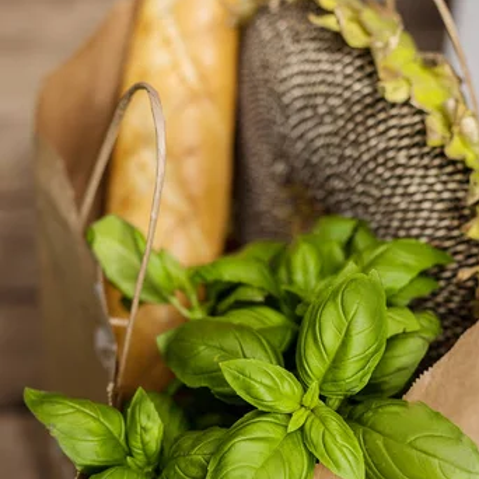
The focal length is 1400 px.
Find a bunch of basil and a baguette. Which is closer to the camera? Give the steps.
Bunch of basil: pixel (265, 388), depth ≈ 73.6 cm
Baguette: pixel (191, 121), depth ≈ 102.8 cm
Depths: 73.6 < 102.8
Answer: bunch of basil
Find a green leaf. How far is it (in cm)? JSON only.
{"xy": [415, 451], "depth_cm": 72.6}
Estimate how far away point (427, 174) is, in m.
0.86
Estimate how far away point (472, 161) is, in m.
0.83
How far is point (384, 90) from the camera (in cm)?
86.5
